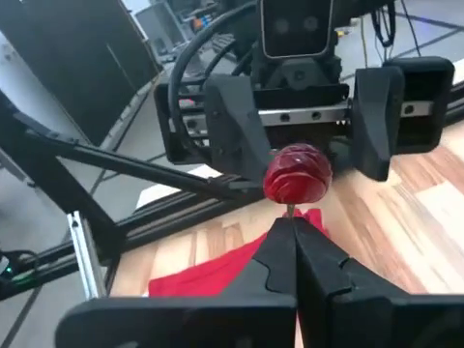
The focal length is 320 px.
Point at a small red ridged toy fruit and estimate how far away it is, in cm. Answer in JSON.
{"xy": [299, 175], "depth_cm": 10.1}
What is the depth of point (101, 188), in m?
2.682
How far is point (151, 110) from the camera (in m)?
3.970
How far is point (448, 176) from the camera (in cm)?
39.6
